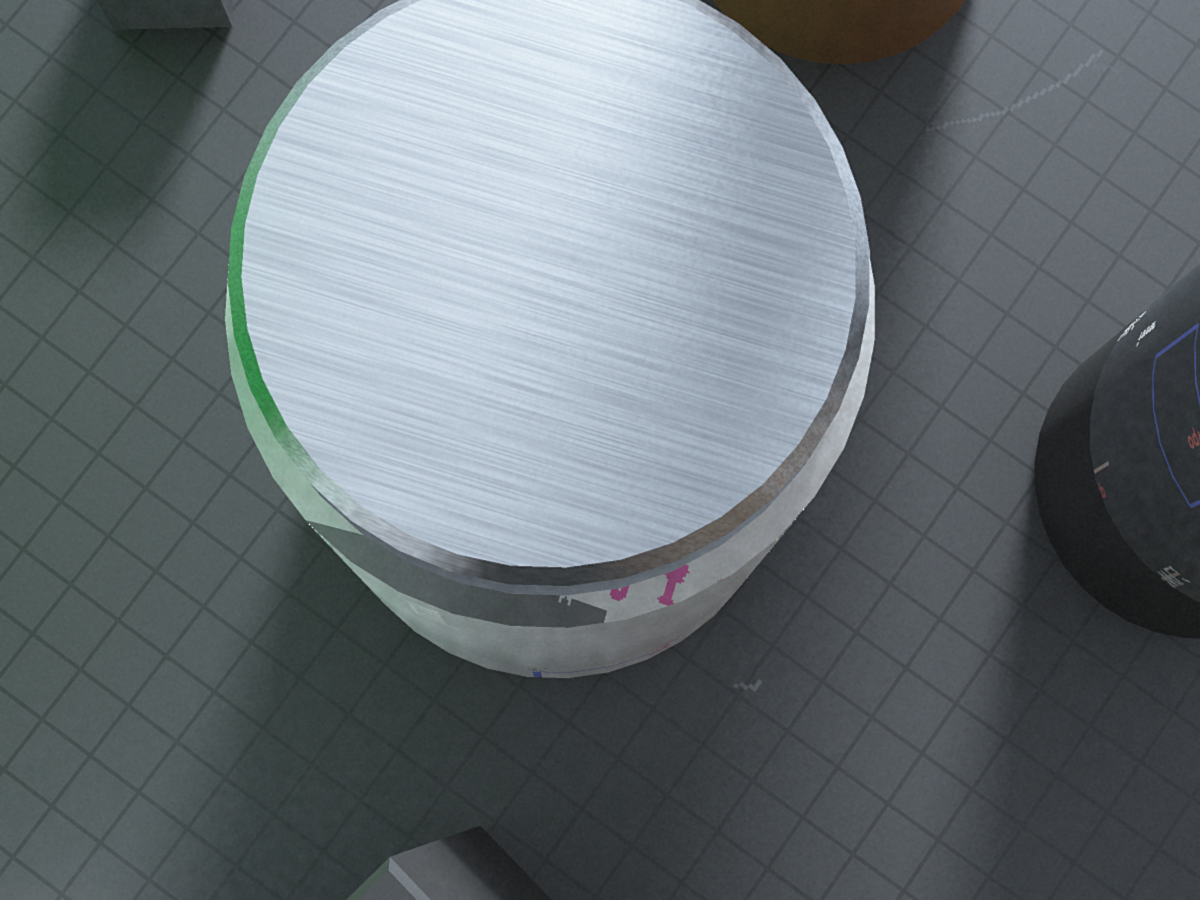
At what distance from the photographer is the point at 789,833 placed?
357 mm

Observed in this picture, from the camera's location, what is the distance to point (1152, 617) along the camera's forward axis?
1.155 feet

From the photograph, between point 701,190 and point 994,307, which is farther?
point 994,307

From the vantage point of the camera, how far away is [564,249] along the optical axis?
0.776ft

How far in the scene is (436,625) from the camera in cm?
28.8

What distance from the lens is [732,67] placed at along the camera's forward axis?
24.1 centimetres

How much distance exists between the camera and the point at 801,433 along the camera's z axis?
0.233 meters

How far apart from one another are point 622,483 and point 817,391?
2.6cm

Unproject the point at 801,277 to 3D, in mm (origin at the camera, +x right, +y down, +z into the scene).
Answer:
(24, -21, 236)

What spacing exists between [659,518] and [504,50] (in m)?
0.061

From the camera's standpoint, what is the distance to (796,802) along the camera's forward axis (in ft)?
1.173

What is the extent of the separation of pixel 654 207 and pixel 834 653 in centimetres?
14.6

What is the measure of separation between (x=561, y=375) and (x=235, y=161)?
16.4 centimetres

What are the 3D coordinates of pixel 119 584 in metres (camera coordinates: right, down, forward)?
(-0.089, 0.025, 0.362)

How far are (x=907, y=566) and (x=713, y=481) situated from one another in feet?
0.465

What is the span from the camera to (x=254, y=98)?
0.379m

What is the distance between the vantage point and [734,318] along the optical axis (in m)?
0.235

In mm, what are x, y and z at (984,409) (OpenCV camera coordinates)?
(73, -8, 371)

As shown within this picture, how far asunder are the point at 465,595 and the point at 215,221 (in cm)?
15.3

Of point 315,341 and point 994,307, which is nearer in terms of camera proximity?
point 315,341
